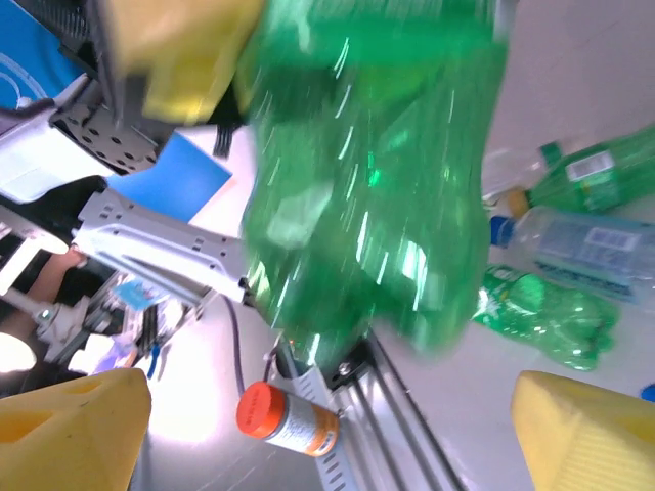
Query: How much more remote from the camera is the spot at pixel 150,225 than the spot at pixel 225,67?
Result: 34.2 cm
Query: How much distance separates the camera from the spot at pixel 219,84?
Result: 9.5 cm
Query: Let me know the depth of the spot at pixel 370,346.
Result: 48.9 cm
Query: depth of the spot at pixel 512,71
Result: 58.0 cm
Query: What is the distance between the camera and the spot at pixel 423,467?
Result: 37.1 cm
Query: Estimate how far from the lens the spot at pixel 77,422 is.
Result: 7.0 cm
Query: Determine the distance from the spot at pixel 219,84 to the spot at pixel 512,71.
Result: 60.8 cm
Query: In the actual world, the spot at pixel 423,467 is how far from the spot at pixel 370,346?
Result: 14.9 cm
